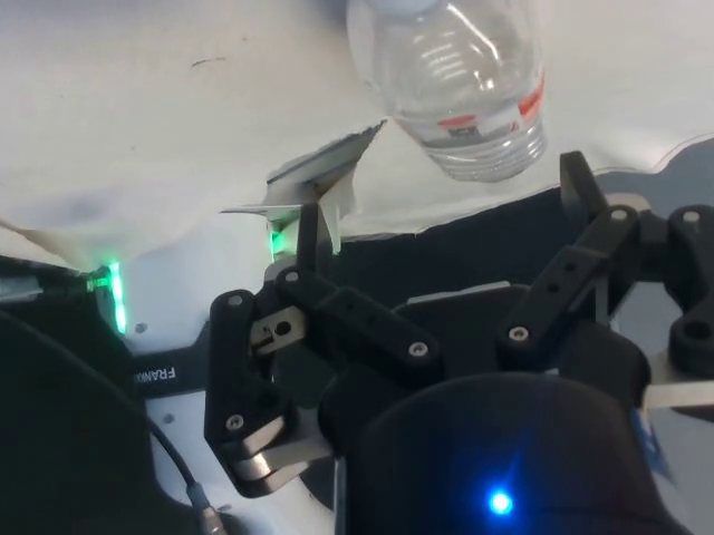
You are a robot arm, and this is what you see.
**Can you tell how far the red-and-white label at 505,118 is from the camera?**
About 25.9 cm

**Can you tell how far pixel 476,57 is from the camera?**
About 22.3 cm

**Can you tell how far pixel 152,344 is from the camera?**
About 55.1 cm

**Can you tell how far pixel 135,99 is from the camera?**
About 33.5 cm

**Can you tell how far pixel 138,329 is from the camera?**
About 55.0 cm

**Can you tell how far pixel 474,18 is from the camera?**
About 21.7 cm

